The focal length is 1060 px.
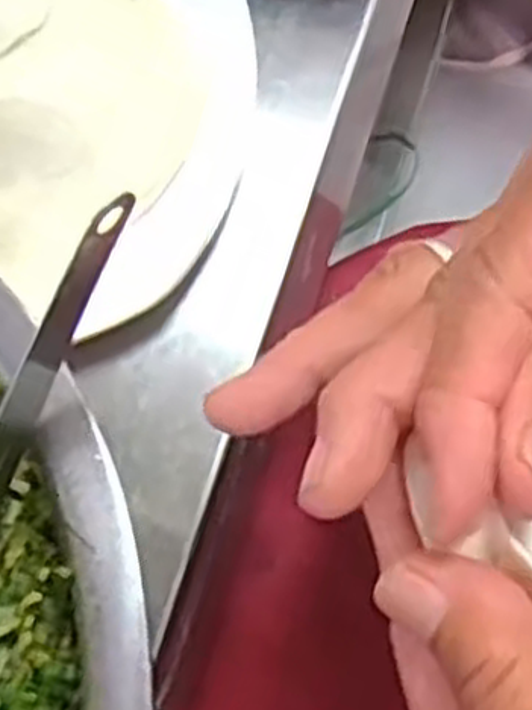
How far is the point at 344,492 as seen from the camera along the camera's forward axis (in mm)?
215

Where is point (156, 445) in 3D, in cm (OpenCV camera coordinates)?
(-3.3, 2.6, 33.7)

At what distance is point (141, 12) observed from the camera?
0.358m

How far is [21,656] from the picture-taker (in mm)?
273

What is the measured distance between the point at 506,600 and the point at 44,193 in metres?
0.202

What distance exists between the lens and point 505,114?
3.269ft

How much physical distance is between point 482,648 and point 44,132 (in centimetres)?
21.1

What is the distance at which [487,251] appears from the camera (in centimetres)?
21.1

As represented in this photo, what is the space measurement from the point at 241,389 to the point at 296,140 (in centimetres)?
13.7

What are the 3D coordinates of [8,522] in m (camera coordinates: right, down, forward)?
(-0.064, 0.040, 0.280)

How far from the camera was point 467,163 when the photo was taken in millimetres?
1020

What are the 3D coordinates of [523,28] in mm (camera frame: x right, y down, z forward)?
(243, -307, 950)

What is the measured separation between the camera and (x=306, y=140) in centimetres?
36.2

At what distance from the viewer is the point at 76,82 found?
339mm

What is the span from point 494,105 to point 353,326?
2.638ft

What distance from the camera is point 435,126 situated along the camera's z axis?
3.264 feet
